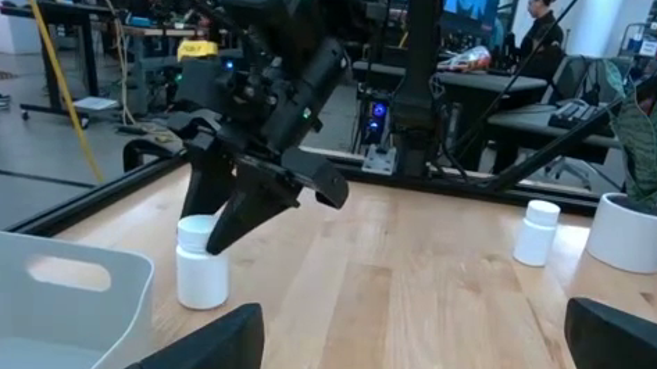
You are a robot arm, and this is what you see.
Which way should the white cap at pixel column 197, row 224 slide to reach the nearer side edge of the photo, right or left?
left
With pixel x increasing to the right, is the basket at pixel column 31, row 335's x-coordinate minus the image centre's x negative or positive?
negative
Of the gripper's left or right sides in the wrist camera view, which one has the white cap at pixel column 197, row 224?
left
